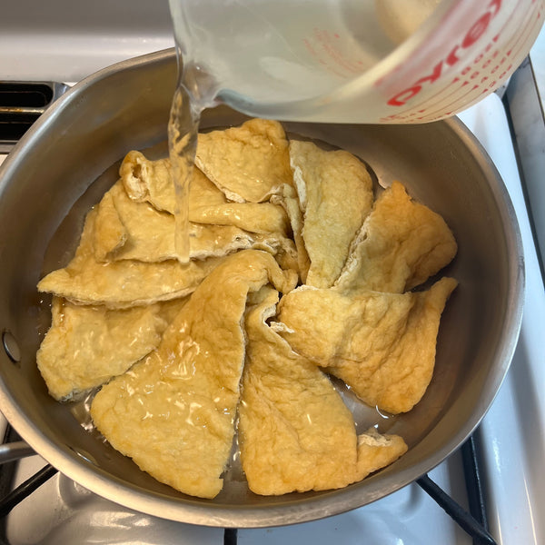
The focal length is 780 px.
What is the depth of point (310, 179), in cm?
40.1
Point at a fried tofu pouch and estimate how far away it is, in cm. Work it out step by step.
Position in the image: (189, 382)
Opposite edges: (147, 471), (252, 250)
Size in the image = √((252 - 147)² + (471 - 250)²) = 245 px
Physical size ≈ 11.5 cm
Depth = focal length × physical size / size in the image = 780 × 11.5 / 245 = 36.6 cm
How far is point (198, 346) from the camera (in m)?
0.374
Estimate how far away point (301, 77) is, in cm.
30.5
